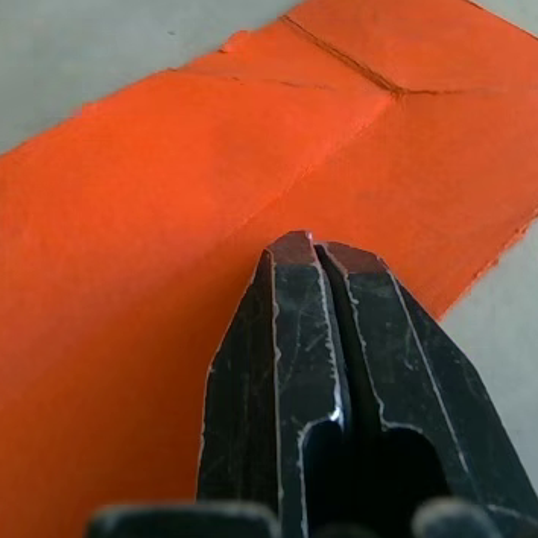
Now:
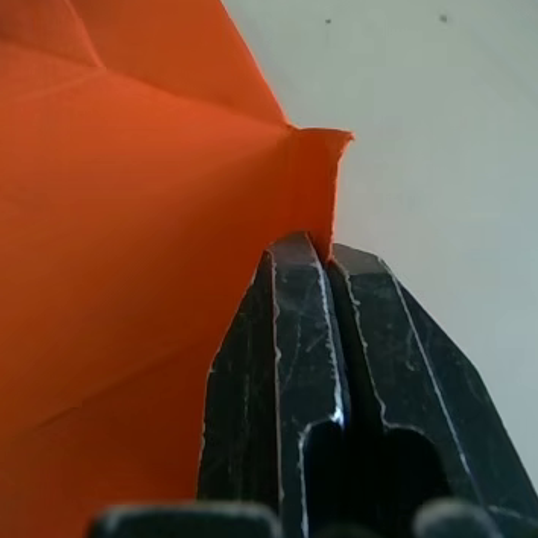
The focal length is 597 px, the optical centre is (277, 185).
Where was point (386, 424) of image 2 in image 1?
on the gripper
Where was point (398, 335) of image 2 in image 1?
on the gripper
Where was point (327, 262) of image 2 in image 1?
on the gripper
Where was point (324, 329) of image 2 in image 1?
on the gripper
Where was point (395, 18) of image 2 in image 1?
out of view
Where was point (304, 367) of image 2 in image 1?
on the gripper
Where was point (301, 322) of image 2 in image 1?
on the gripper
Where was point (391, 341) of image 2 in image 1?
on the gripper
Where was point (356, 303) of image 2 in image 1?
on the gripper
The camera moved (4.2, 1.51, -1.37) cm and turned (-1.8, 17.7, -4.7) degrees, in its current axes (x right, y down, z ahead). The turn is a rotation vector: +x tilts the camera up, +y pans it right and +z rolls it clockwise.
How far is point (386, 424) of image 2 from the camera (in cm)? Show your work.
Same point in image 1: it moves with the camera, so can't triangulate
Depth by eye ≈ 5.7 cm
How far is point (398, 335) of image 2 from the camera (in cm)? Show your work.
Same point in image 1: it moves with the camera, so can't triangulate
Depth by eye ≈ 6.8 cm
